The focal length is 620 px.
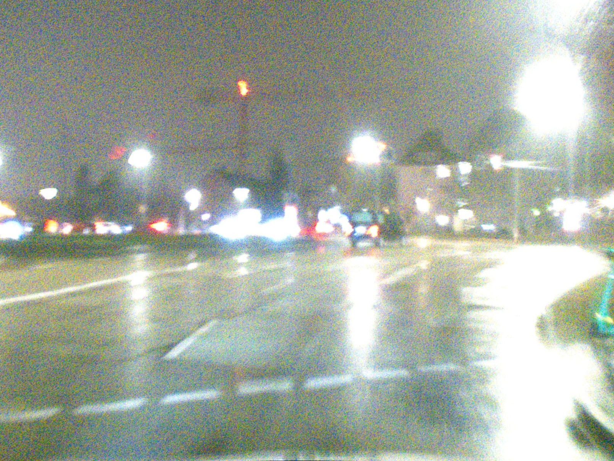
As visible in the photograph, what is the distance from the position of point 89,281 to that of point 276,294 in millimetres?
4921

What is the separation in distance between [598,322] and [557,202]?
4157 cm

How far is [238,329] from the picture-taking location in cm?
855

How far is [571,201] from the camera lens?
46376 millimetres

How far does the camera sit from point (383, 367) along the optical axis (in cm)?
659

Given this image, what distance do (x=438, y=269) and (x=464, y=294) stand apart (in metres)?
6.22

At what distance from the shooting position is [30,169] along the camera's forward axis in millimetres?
26985

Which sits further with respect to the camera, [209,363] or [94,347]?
[94,347]

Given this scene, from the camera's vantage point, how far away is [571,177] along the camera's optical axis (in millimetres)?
46230

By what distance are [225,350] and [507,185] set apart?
4190 cm

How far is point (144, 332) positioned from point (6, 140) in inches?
863

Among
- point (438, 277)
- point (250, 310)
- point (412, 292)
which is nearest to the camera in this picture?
point (250, 310)

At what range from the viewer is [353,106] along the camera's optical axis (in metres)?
45.4

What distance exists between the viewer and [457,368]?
264 inches

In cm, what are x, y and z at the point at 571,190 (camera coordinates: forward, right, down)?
(4639, 1967, -281)

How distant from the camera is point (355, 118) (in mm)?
45591

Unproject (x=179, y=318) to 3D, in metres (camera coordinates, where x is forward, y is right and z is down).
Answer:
(9.47, -1.95, 1.28)

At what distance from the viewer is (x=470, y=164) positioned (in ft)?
153

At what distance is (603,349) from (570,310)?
2.64 m

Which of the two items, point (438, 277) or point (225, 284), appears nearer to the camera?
point (225, 284)

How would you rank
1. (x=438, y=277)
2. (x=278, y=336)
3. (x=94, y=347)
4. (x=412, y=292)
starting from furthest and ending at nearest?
(x=438, y=277)
(x=412, y=292)
(x=278, y=336)
(x=94, y=347)

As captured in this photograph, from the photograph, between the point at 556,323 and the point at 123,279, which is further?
the point at 123,279

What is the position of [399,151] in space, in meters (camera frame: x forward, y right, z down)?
(45.52, 6.76, -5.54)
